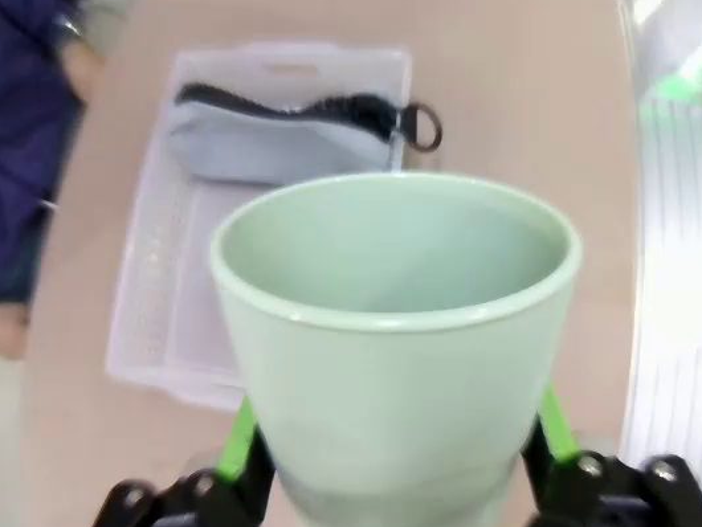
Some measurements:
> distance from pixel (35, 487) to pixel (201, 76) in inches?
Approximately 18.7 inches
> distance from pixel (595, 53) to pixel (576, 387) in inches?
Approximately 13.7 inches
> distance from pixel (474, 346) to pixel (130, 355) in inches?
Approximately 13.7 inches
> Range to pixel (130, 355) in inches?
Approximately 14.1 inches
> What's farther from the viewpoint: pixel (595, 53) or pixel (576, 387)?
Pixel (595, 53)
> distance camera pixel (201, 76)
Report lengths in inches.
Approximately 16.2 inches
